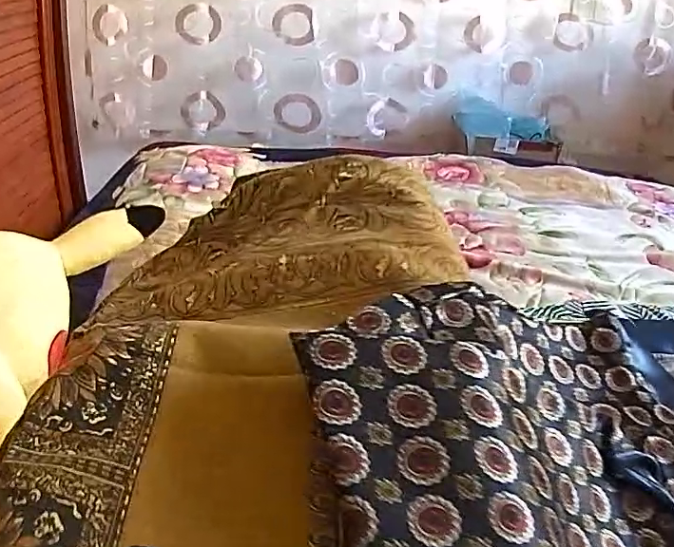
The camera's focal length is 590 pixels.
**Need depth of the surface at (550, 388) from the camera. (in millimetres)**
204 mm.

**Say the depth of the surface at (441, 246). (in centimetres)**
25.6 cm.

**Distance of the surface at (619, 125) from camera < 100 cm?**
No.

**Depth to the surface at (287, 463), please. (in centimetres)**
16.2 cm.

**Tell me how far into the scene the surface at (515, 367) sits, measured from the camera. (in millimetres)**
204 mm.

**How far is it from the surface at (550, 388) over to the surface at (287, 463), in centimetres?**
10.3 cm.

